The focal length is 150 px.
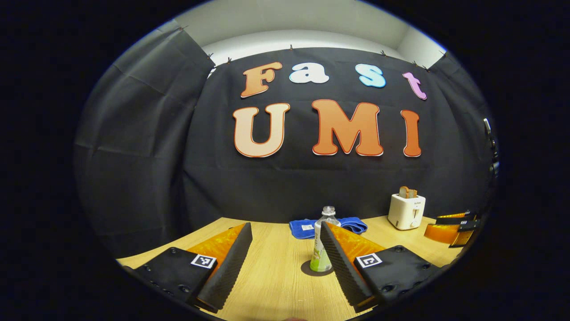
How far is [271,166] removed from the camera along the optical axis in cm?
63.6

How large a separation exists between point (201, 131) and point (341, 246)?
34.56 inches

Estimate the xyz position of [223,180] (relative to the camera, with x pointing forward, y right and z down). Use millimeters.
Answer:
(664, -309, 98)

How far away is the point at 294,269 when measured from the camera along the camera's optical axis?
27.0 centimetres

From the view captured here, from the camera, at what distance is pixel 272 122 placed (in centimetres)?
66.1

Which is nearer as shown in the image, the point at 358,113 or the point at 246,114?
the point at 358,113

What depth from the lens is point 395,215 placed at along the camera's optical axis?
46.8 centimetres

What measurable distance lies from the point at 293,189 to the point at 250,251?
354 millimetres

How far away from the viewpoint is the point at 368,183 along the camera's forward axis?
1.965 feet

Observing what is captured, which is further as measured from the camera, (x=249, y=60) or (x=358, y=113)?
(x=249, y=60)

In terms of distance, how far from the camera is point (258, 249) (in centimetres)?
38.0

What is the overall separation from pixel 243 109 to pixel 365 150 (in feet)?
2.216

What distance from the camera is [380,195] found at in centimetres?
59.1

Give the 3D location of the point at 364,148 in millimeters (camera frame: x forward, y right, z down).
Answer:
(593, 372, -77)

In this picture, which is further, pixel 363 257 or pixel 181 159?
pixel 181 159

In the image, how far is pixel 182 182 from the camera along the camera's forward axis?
67.2 cm

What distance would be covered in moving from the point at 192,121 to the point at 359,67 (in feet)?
3.887
